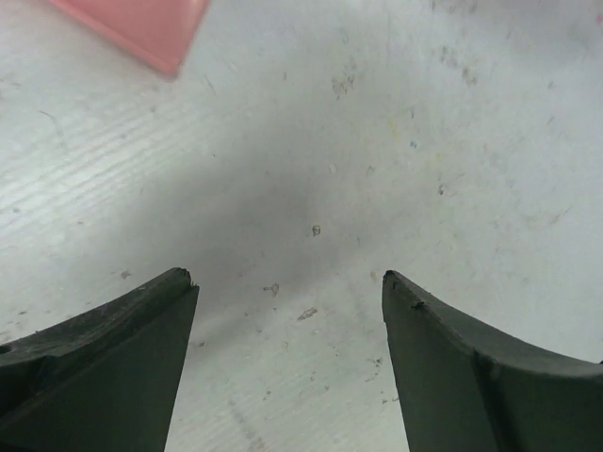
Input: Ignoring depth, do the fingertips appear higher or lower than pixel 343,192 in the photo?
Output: lower
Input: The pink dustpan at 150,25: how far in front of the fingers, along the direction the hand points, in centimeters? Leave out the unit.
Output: 9.9
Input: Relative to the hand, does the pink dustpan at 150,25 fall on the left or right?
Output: left
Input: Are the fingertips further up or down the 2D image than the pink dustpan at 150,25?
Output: down
